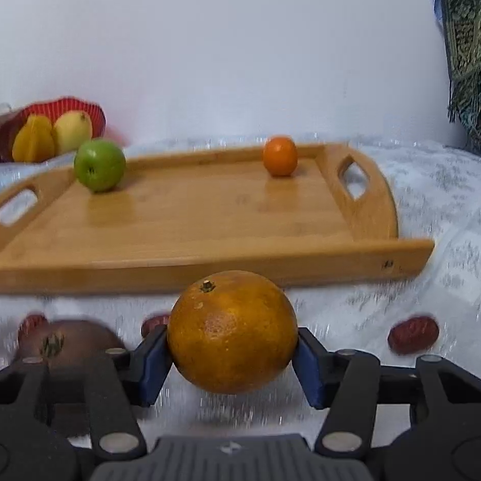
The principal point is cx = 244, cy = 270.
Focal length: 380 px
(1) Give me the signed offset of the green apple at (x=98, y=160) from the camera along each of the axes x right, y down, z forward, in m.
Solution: (-0.141, -0.086, 0.377)
